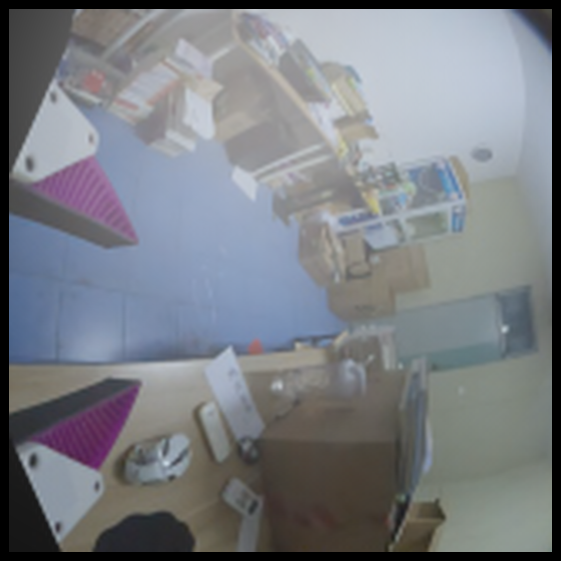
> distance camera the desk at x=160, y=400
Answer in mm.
396 millimetres
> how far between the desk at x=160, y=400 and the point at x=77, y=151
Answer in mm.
410 millimetres
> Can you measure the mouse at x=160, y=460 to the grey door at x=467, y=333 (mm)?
3863 millimetres
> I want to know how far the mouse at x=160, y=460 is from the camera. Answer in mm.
321 millimetres
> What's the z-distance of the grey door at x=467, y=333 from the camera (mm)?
3151 millimetres
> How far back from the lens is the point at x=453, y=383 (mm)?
3085 millimetres
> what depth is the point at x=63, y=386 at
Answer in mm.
267 millimetres
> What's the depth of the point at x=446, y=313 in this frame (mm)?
3332 millimetres
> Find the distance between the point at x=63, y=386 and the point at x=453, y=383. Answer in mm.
3956 millimetres
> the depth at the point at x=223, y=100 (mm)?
1785 millimetres
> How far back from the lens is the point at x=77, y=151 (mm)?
78 millimetres
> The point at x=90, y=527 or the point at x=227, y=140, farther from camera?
the point at x=227, y=140
